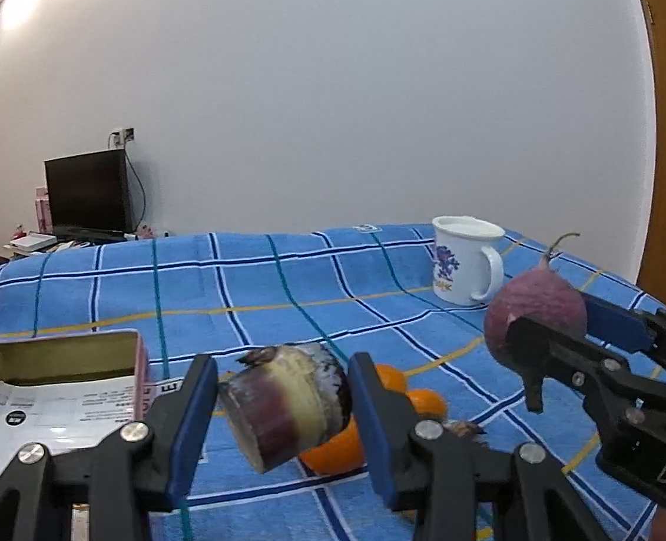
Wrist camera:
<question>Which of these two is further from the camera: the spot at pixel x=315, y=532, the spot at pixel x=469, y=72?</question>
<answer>the spot at pixel x=469, y=72</answer>
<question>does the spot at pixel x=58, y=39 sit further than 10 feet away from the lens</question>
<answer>no</answer>
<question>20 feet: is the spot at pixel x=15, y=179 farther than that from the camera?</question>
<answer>no</answer>
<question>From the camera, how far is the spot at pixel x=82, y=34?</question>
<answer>about 4.7 feet</answer>
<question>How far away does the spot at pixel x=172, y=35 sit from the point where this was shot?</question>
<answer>about 4.4 feet</answer>
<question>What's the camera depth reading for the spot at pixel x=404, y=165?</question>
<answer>about 4.3 feet</answer>
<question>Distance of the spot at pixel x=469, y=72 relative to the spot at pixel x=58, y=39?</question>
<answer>about 8.1 feet</answer>
